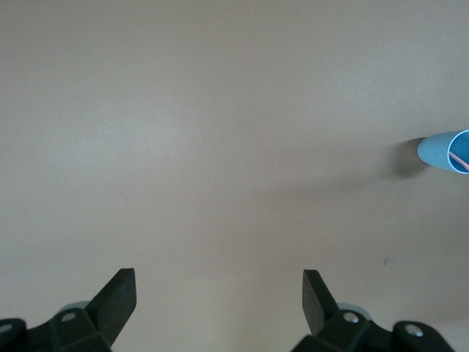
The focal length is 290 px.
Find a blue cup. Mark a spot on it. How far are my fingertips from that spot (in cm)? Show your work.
Where the fingertips would meet: at (218, 286), depth ≈ 16.4 cm
Blue cup: at (434, 149), depth ≈ 53.6 cm
Forward = object depth - fingertip depth = 53.6 - 16.4 = 37.2 cm
Right of the fingertips ≈ 38.6 cm
Down from the fingertips ≈ -11.8 cm
Straight-line distance = √(forward² + right² + down²) = √(37.2² + 38.6² + (-11.8)²) = 54.9 cm
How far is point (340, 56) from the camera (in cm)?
56.5
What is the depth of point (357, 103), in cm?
57.7
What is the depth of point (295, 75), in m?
0.569
